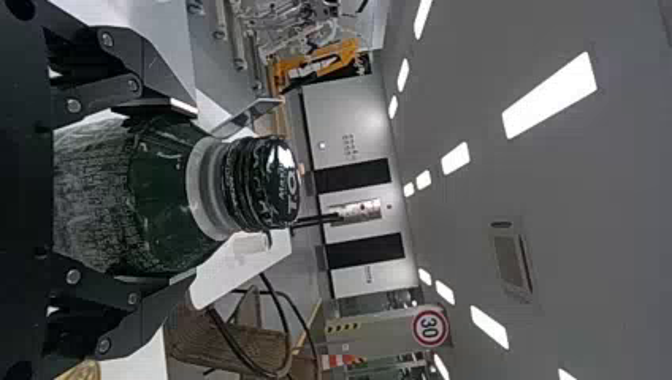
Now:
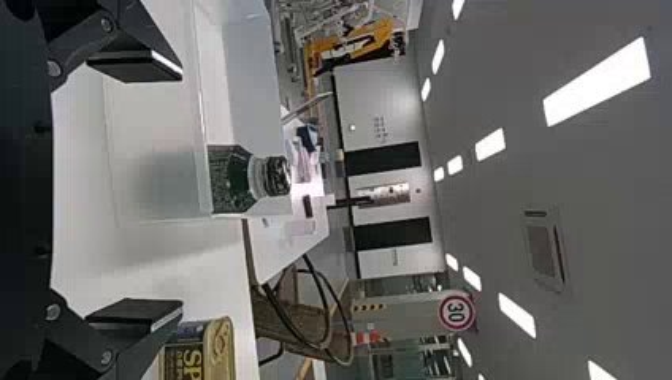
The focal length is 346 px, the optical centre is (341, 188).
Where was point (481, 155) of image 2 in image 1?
[447, 169]
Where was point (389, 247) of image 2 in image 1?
[362, 265]
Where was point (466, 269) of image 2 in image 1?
[439, 284]
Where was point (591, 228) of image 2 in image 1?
[554, 236]
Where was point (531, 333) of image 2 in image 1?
[504, 344]
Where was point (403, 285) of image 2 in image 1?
[378, 303]
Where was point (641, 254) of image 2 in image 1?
[600, 259]
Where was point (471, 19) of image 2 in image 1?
[431, 39]
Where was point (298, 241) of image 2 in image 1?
[251, 259]
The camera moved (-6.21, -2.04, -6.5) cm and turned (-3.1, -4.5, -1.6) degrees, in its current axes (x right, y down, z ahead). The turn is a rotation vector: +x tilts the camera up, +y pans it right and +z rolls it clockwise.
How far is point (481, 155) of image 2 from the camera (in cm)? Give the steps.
In image 1: (447, 169)
Lens distortion: small
With the camera's turn undone = (447, 169) rotated by (3.1, 4.5, 1.6) degrees = (479, 153)
Parallax in x = 479 - 481 = -2 px, too small to triangulate
Depth ≈ 548.5 cm
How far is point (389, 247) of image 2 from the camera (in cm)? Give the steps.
In image 1: (362, 265)
Lens distortion: small
With the camera's turn undone = (362, 265) rotated by (3.1, 4.5, 1.6) degrees = (387, 247)
Parallax in x = 387 - 389 = -2 px, too small to triangulate
Depth ≈ 1061.9 cm
